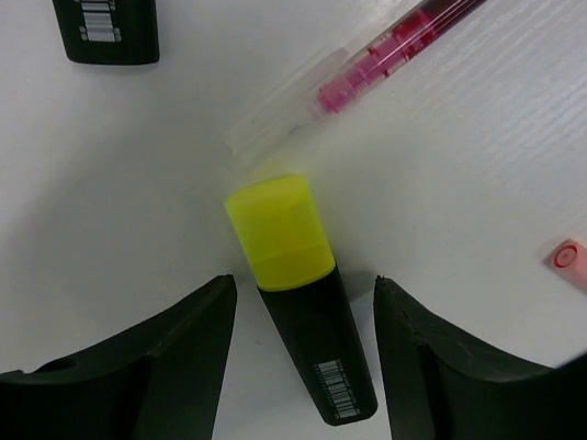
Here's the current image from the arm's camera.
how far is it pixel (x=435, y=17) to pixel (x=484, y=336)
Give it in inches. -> 4.6
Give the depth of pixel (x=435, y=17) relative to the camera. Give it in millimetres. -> 112
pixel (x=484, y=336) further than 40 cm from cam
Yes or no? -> no
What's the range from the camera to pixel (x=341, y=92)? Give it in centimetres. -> 12.3
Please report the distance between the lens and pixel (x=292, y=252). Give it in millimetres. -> 131
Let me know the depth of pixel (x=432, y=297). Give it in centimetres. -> 15.4
